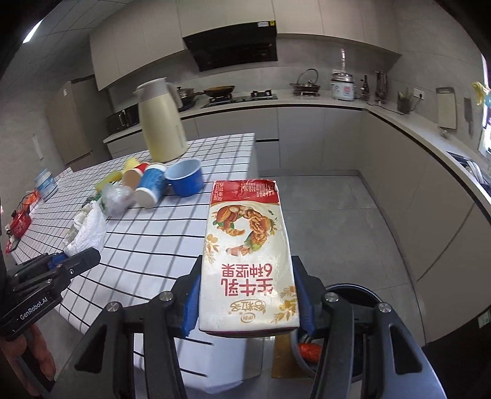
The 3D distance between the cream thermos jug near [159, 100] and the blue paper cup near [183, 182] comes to 29.2 cm.
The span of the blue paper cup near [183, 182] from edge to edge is 6.5 cm.
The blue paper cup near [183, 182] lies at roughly 32.9 cm from the camera.
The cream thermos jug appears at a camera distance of 41.0 cm.
